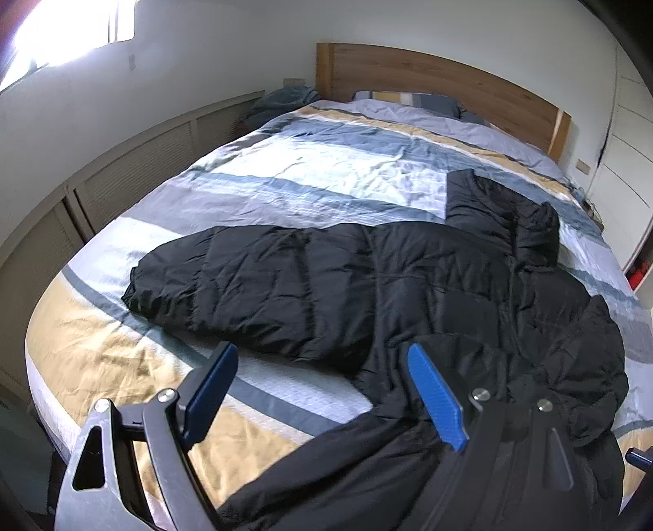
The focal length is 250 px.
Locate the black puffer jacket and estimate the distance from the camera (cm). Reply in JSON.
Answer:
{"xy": [408, 286], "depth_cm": 28.9}

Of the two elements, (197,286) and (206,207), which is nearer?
(197,286)

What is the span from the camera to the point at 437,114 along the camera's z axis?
1.115 metres

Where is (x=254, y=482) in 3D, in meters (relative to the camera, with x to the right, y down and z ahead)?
(-0.057, 0.171, 0.149)

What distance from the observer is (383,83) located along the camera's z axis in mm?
1253

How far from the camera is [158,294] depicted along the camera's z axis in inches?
9.73

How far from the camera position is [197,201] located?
0.481m

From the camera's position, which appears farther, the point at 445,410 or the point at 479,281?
the point at 479,281

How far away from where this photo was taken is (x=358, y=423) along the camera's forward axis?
18.7 cm

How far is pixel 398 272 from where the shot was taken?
313mm

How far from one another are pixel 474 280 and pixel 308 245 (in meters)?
0.241

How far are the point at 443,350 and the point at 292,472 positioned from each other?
0.176 m

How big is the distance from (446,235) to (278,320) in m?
0.275

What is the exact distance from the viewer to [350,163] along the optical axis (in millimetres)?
648

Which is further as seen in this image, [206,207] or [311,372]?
[206,207]

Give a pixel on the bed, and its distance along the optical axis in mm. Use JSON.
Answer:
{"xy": [286, 172], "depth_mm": 589}

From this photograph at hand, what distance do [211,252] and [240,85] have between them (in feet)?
5.457

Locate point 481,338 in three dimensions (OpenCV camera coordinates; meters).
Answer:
(0.189, 0.076, 0.249)

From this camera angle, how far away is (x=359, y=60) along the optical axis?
3.878 ft
